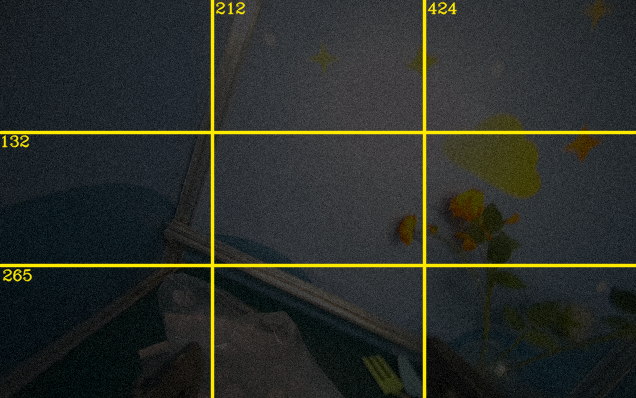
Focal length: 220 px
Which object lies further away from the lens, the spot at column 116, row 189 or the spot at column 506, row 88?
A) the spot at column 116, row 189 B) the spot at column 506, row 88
B) the spot at column 506, row 88
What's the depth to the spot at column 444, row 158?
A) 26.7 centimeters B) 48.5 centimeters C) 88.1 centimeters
B) 48.5 centimeters
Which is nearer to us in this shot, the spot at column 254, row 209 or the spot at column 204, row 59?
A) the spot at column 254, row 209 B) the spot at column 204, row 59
B) the spot at column 204, row 59
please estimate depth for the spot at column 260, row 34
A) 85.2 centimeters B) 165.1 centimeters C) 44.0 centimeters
C) 44.0 centimeters
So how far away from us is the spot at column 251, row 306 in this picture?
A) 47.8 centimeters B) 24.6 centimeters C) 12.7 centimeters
A) 47.8 centimeters
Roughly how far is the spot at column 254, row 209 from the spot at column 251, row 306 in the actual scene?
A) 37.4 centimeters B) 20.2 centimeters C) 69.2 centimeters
B) 20.2 centimeters
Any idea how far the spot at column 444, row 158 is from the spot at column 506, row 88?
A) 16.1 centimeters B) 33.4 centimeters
A) 16.1 centimeters
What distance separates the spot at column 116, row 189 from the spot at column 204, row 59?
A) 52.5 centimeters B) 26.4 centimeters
B) 26.4 centimeters
